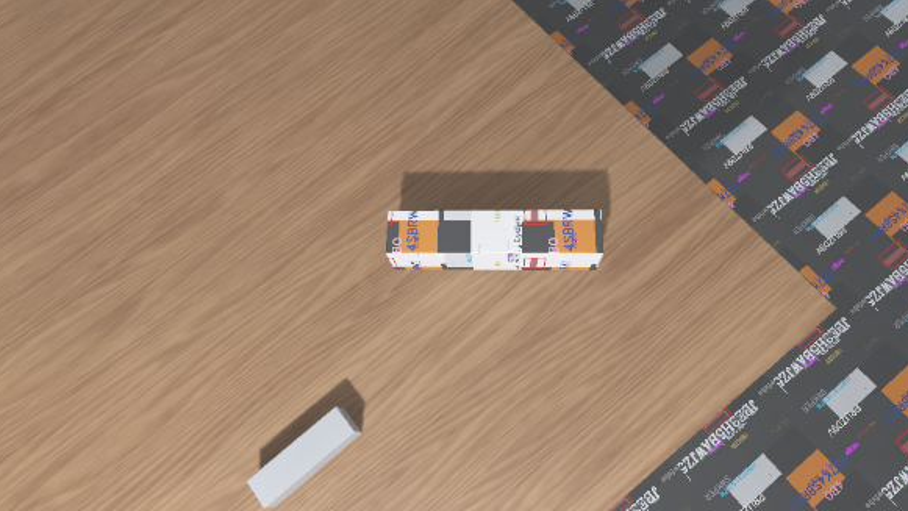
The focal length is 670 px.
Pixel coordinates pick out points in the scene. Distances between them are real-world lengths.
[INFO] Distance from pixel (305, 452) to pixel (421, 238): 22 cm
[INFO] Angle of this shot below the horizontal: 72 degrees
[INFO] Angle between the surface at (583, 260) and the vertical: 1 degree
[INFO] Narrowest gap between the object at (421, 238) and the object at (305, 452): 14 cm
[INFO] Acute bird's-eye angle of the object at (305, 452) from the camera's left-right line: 40 degrees
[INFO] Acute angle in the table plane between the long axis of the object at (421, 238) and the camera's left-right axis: 1 degree
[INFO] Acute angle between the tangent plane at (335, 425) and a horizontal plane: 1 degree
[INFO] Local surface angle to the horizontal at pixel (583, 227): 0 degrees
